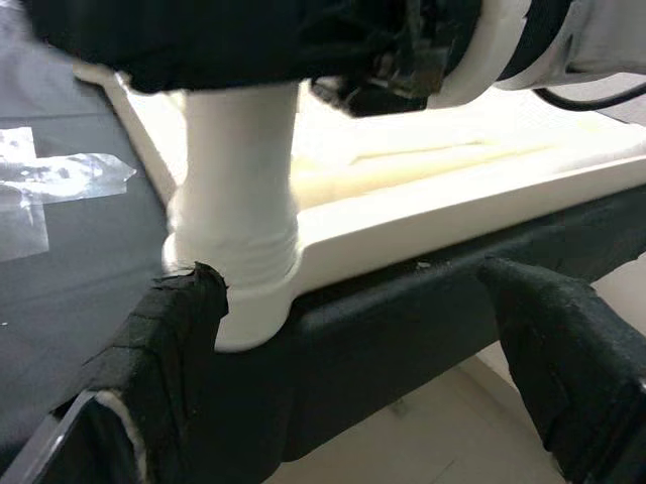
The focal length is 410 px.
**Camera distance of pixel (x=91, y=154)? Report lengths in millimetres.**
About 295 mm

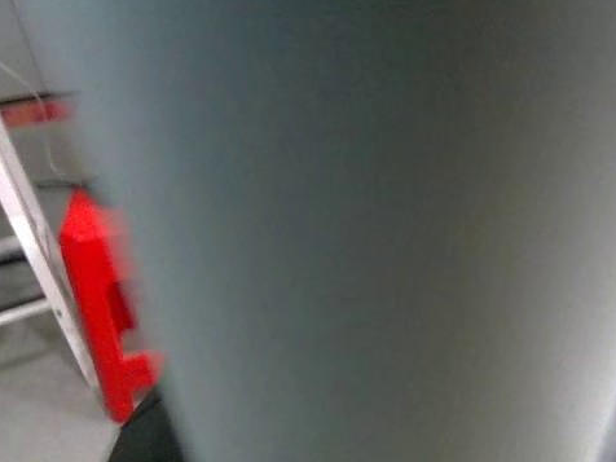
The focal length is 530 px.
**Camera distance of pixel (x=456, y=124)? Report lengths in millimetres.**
About 40 mm

